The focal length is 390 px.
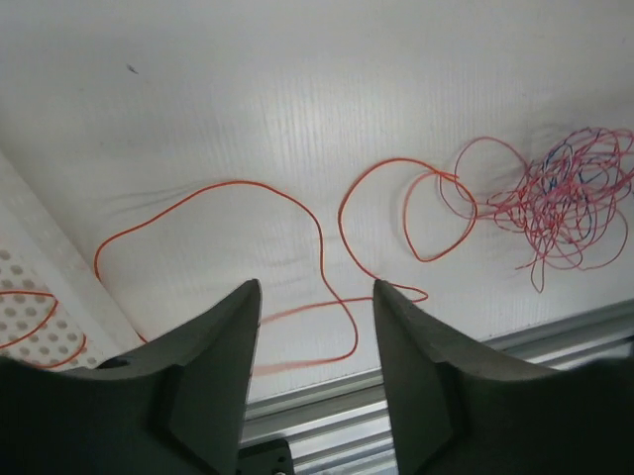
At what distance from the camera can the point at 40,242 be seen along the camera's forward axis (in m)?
0.200

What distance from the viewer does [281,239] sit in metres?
0.300

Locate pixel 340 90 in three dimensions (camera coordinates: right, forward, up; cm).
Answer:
(2.3, 27.4, 11.4)

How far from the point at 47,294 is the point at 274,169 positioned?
18.3 centimetres

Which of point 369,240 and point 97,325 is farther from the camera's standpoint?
point 369,240

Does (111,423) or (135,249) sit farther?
(135,249)

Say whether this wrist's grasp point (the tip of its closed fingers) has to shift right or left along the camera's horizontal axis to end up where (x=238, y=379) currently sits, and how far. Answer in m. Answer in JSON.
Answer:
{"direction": "left", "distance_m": 0.018}

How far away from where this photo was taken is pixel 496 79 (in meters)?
0.296

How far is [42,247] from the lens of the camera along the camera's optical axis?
0.657 ft

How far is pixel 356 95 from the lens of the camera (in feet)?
0.911

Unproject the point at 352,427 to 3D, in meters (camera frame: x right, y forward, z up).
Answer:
(0.044, 0.380, -0.177)

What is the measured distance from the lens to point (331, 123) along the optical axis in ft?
0.919

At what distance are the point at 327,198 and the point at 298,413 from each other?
8.07 inches

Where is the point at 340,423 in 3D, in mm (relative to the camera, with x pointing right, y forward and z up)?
(32, 378, -171)

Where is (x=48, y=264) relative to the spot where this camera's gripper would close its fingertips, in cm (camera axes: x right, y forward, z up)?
(-13.3, 5.1, 0.9)

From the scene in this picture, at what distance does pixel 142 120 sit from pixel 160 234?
7.8 cm

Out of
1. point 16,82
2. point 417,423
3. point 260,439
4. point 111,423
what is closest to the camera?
point 111,423

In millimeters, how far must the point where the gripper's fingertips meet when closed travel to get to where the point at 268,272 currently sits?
160

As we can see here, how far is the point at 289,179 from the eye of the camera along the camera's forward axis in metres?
0.286

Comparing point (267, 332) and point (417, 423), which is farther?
point (267, 332)

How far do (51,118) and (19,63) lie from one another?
0.108ft

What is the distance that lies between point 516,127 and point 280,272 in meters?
0.230

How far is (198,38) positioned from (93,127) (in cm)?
8.9

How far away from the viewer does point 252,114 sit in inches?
10.48

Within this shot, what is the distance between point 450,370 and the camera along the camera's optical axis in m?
0.066

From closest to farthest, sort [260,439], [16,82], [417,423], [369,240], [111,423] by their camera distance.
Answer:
[111,423] < [417,423] < [16,82] < [369,240] < [260,439]

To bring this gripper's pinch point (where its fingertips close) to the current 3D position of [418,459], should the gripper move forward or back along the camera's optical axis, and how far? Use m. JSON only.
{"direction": "back", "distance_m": 0.067}
